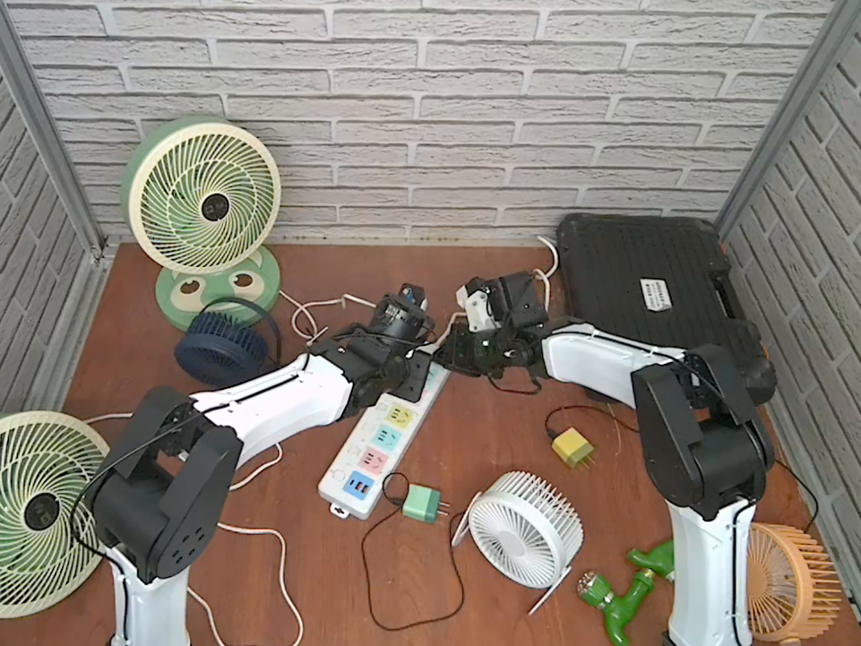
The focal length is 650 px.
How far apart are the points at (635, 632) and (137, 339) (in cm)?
85.3
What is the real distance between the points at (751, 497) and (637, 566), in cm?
32.0
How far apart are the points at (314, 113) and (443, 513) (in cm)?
64.8
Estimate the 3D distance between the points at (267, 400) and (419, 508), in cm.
39.6
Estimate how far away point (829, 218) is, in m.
0.955
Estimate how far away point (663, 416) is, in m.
0.563
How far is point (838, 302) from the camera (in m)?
0.937
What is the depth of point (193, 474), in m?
0.492
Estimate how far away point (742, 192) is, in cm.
113.7
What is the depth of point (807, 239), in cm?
100.4
